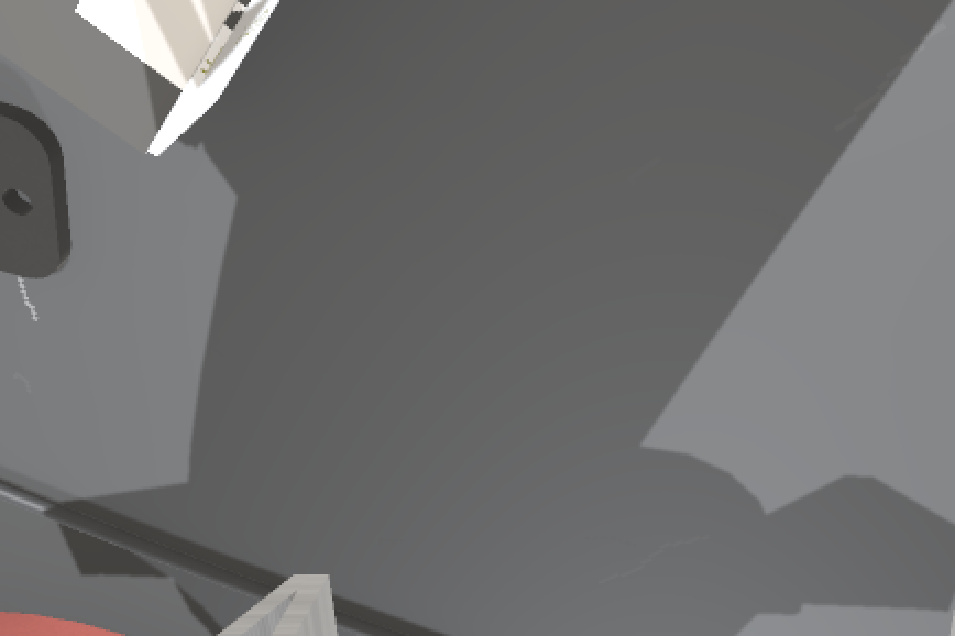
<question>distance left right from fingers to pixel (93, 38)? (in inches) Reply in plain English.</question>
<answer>Compared with the fingertips, pixel (93, 38) sits off to the side by 2.3 inches left.</answer>
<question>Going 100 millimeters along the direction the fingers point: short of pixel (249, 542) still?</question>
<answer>no</answer>
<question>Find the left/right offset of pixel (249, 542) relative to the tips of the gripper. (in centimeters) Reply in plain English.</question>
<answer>Lining my fingers up with pixel (249, 542) takes a sideways move of 7.1 centimeters left.</answer>
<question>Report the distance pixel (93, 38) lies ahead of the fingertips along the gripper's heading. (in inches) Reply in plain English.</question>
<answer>Depth-wise, along the approach, pixel (93, 38) lies in front of the fingers by 0.3 inches.</answer>
